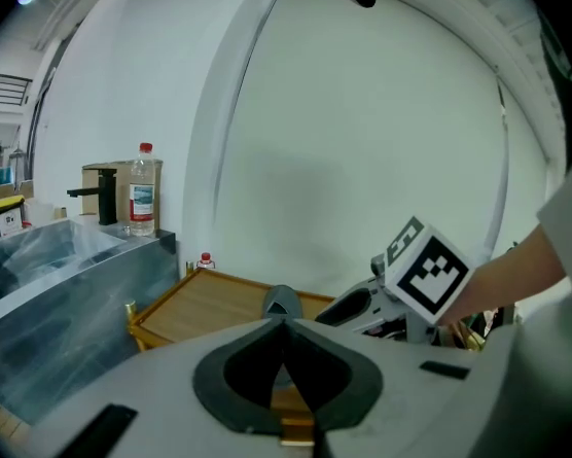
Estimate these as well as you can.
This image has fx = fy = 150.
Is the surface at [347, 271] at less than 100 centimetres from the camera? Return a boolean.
True
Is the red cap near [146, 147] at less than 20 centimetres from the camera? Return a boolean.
False
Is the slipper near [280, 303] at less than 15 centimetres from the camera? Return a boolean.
False
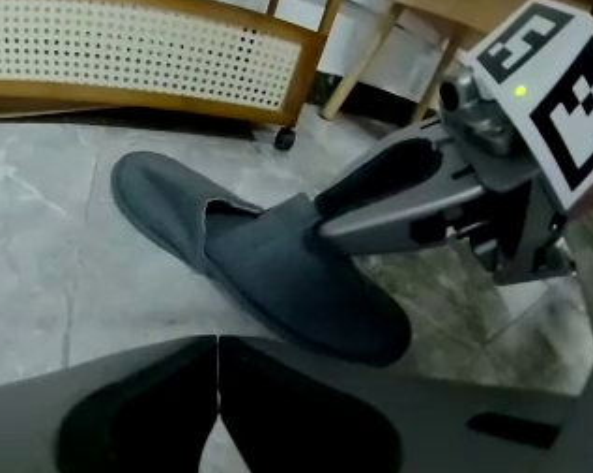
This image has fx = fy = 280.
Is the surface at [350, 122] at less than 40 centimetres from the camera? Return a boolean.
False
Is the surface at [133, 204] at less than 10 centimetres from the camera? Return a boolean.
False
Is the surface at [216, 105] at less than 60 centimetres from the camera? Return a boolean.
True
